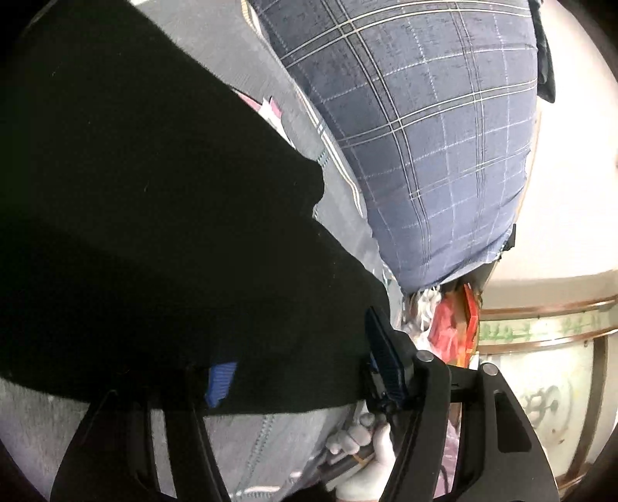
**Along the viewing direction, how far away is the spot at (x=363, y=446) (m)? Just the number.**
0.216

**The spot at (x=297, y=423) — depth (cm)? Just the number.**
18.5

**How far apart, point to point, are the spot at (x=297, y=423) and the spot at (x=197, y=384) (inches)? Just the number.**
6.7

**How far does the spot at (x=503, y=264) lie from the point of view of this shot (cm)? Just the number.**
114.1

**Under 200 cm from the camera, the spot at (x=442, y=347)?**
yes

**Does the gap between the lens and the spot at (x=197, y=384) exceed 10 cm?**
no

